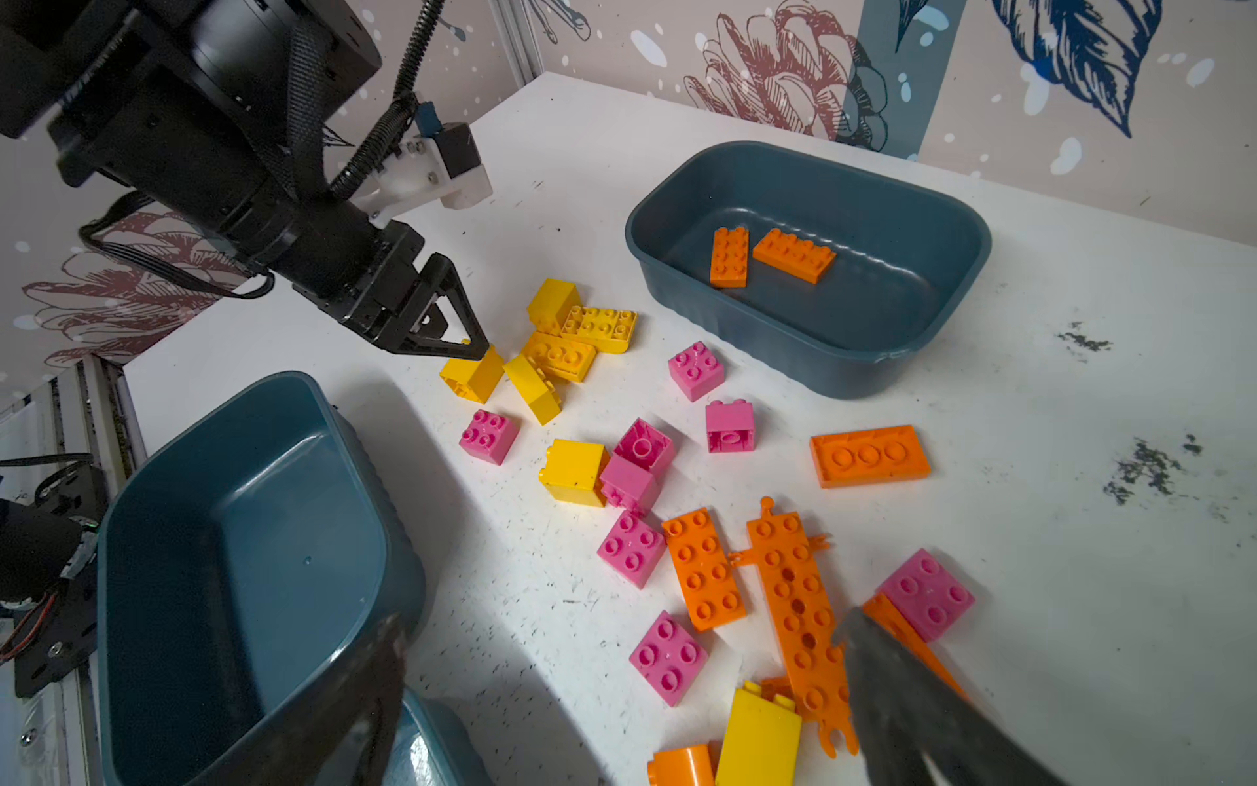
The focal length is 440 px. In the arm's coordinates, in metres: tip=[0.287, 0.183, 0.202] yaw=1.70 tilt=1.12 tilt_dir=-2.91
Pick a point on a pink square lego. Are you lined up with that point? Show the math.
Pink square lego: pixel (670, 659)
Going straight down, the gripper lands at: (687, 696)
Offset right in the image ≈ -0.007 m
Offset up in the image ≈ 0.016 m
Image right, in the arm's axes = (cos(yaw), sin(yaw)) = (cos(1.70), sin(1.70)) = (-0.129, 0.992)
Image up, in the arm's axes = (-sin(yaw), cos(yaw)) = (-0.992, -0.129)
Move = offset right · image right + offset up · image up = -0.007 · (-0.129, 0.992) + 0.016 · (-0.992, -0.129) = (-0.015, -0.009) m
Target = tip + move = (0.287, 0.183) + (-0.015, -0.009) = (0.272, 0.174) m
Distance to move = √((-0.015)² + (-0.009)²) = 0.017 m
Lined up (within 0.02 m)? 0.017 < 0.02, so yes
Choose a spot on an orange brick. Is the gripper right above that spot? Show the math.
Orange brick: pixel (884, 454)
Going straight down, the gripper lands at: (687, 696)
Offset right in the image ≈ 0.137 m
Offset up in the image ≈ 0.119 m
Image right, in the arm's axes = (cos(yaw), sin(yaw)) = (cos(1.70), sin(1.70)) = (-0.129, 0.992)
Image up, in the arm's axes = (-sin(yaw), cos(yaw)) = (-0.992, -0.129)
Move = offset right · image right + offset up · image up = 0.137 · (-0.129, 0.992) + 0.119 · (-0.992, -0.129) = (-0.136, 0.121) m
Target = tip + move = (0.287, 0.183) + (-0.136, 0.121) = (0.151, 0.304) m
Distance to move = √((-0.136)² + 0.121²) = 0.182 m
Lined up (within 0.02 m)? 0.182 ≥ 0.02, so no
